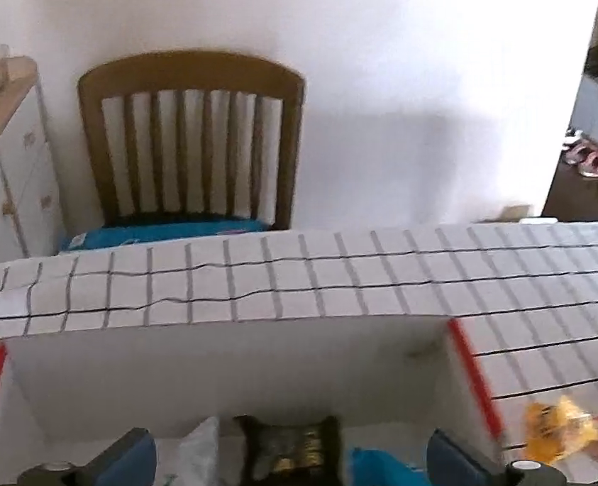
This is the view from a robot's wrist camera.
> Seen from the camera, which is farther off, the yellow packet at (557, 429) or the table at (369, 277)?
The table is the farther one.
